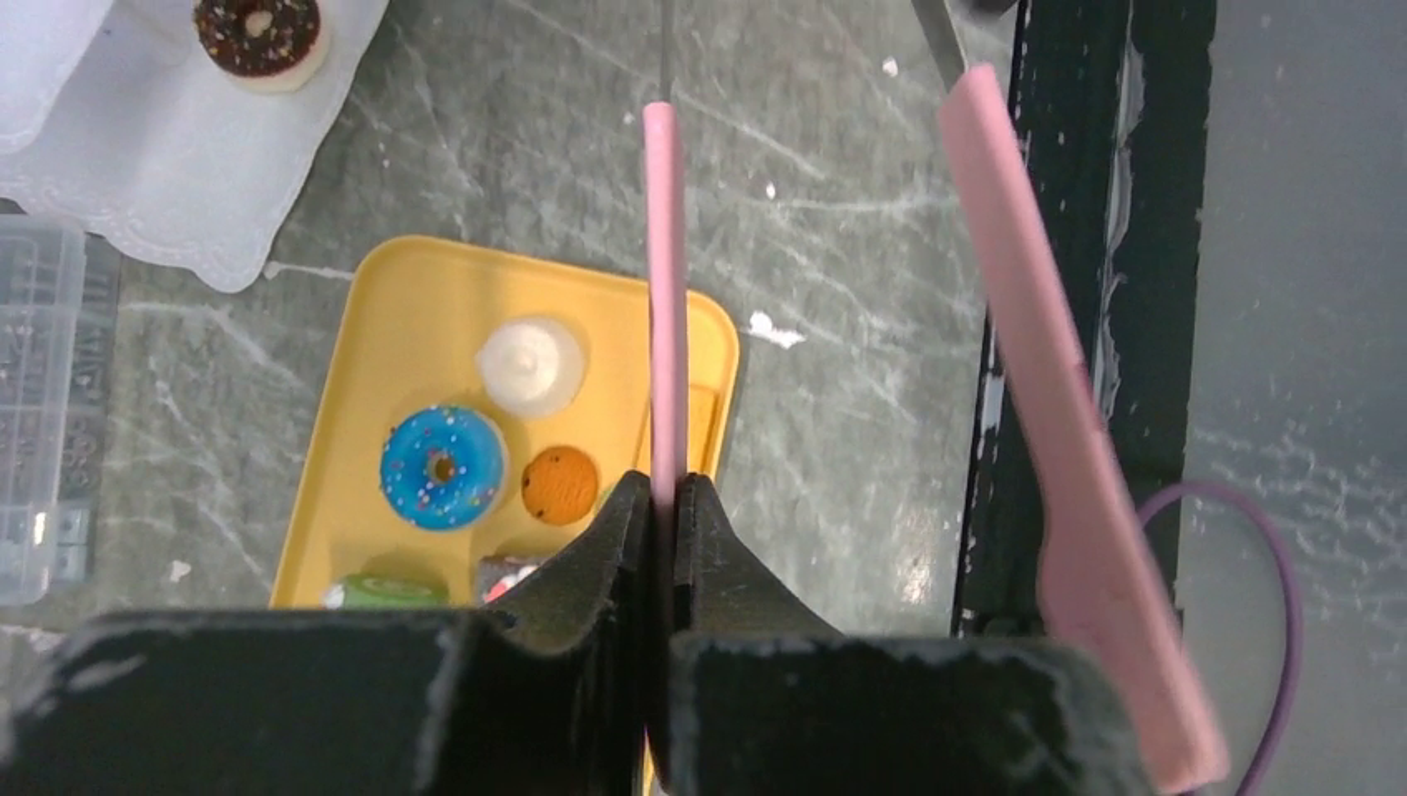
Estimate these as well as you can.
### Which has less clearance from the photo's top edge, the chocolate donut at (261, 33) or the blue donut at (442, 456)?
the chocolate donut

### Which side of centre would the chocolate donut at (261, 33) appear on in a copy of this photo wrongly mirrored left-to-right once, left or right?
right

